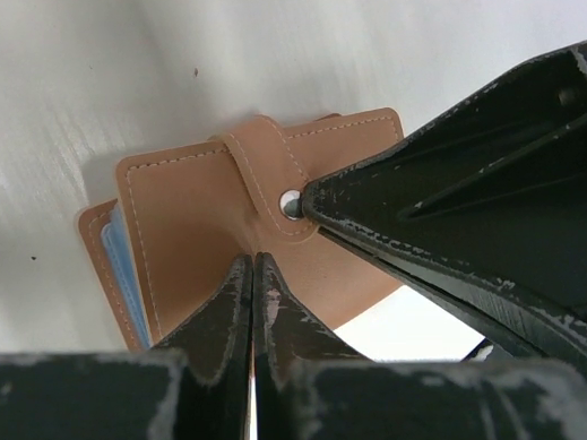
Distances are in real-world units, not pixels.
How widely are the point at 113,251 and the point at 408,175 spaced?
0.087m

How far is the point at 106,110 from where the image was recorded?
0.141 meters

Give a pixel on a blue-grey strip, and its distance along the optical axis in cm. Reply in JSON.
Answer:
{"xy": [120, 259], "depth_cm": 14.1}

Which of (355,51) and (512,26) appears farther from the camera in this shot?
(512,26)

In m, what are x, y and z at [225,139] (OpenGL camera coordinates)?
(-0.020, 0.024, -0.144)

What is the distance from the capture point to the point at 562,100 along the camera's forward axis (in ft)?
0.384

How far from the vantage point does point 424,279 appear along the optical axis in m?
0.119

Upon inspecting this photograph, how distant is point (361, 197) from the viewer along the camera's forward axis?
0.449ft

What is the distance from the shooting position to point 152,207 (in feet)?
0.434

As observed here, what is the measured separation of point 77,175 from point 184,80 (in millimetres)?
45

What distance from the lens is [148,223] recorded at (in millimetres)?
132

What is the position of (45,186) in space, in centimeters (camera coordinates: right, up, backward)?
(-7.0, 1.0, -13.3)

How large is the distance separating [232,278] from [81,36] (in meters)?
0.083

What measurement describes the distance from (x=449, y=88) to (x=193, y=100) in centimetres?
12.6

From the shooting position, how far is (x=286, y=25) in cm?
17.3

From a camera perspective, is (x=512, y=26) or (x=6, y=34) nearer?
(x=6, y=34)

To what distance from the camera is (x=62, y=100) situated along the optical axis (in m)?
0.133

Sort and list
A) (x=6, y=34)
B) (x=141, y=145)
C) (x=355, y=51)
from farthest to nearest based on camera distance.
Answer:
(x=355, y=51), (x=141, y=145), (x=6, y=34)
